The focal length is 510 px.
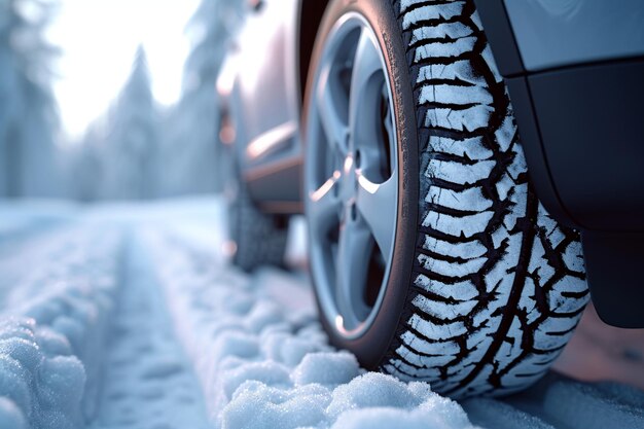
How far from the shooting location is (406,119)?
1.05m

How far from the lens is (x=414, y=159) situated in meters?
1.03

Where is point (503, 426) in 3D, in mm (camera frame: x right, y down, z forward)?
(385, 449, 1090)

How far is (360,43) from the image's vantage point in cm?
135

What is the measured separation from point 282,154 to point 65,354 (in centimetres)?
132

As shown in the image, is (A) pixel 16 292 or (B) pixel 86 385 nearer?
(B) pixel 86 385

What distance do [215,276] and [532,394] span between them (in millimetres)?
2052

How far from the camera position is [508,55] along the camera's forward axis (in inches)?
34.9

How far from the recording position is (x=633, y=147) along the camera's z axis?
807mm

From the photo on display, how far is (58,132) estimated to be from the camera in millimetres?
33156

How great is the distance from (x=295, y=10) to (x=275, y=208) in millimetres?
1284

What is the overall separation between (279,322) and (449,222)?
1.08 meters

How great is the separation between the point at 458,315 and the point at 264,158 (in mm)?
1784

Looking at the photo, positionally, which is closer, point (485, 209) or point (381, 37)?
point (485, 209)

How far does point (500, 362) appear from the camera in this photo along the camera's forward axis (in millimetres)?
1091

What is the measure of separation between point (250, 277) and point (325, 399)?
2207 mm

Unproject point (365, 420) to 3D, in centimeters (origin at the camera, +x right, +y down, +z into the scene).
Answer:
(7, 33, 84)

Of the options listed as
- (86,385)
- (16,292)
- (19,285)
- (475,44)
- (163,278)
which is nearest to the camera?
(475,44)

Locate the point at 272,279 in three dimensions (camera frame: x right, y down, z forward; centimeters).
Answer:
(-30, 39, 308)

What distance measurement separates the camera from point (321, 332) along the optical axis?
5.81ft

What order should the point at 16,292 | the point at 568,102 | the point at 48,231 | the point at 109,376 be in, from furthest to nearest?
the point at 48,231, the point at 16,292, the point at 109,376, the point at 568,102

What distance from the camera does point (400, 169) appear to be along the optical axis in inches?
42.7

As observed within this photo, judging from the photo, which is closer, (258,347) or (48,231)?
(258,347)
